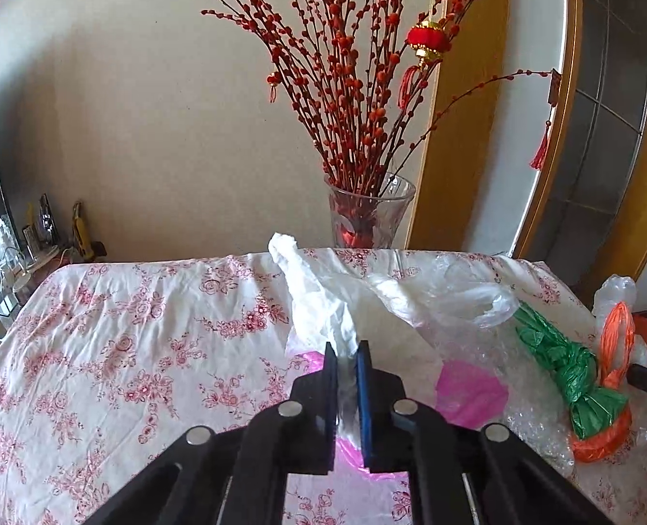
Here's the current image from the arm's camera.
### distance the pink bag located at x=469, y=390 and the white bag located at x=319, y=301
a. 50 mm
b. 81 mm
b. 81 mm

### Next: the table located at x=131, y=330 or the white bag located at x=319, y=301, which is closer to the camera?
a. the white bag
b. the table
a. the white bag

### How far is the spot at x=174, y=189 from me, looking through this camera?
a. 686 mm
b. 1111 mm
a. 686 mm

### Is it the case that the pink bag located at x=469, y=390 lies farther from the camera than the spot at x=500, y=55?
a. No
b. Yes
a. No

